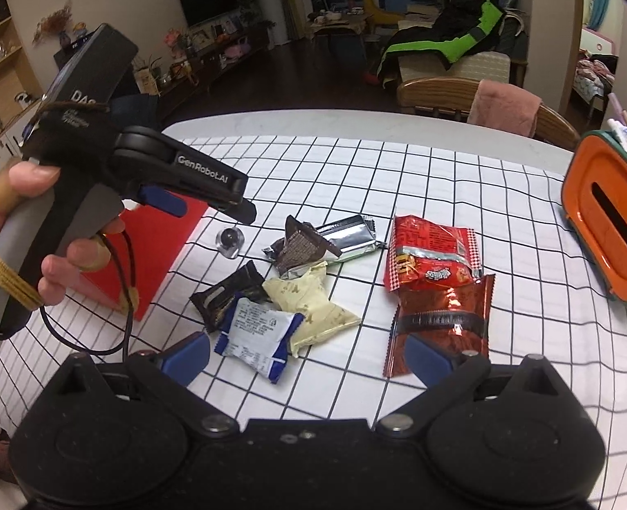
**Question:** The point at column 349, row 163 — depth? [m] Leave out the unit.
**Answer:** 0.433

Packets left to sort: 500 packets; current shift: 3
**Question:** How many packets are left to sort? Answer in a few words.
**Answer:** 500 packets

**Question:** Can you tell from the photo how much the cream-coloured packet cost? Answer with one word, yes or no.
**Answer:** No

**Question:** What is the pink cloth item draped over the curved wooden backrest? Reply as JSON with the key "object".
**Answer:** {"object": "towel"}

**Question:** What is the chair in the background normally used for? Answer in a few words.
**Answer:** Sitting on

